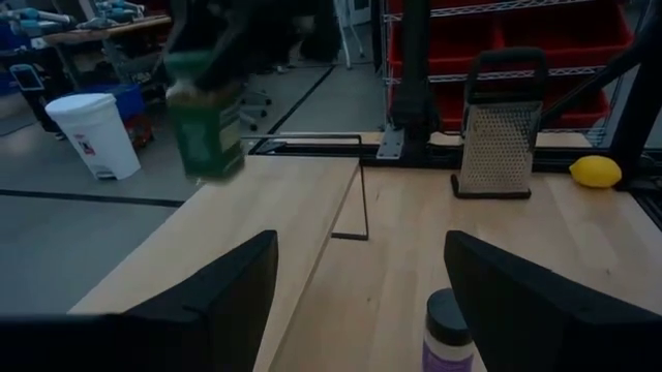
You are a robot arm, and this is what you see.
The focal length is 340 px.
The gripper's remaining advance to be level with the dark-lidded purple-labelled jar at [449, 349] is 13cm.
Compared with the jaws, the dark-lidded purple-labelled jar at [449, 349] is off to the right.
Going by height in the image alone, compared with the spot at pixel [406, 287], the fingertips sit higher.
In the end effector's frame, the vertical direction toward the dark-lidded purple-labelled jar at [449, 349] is down.
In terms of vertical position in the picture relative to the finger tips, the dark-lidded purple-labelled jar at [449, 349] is further down.
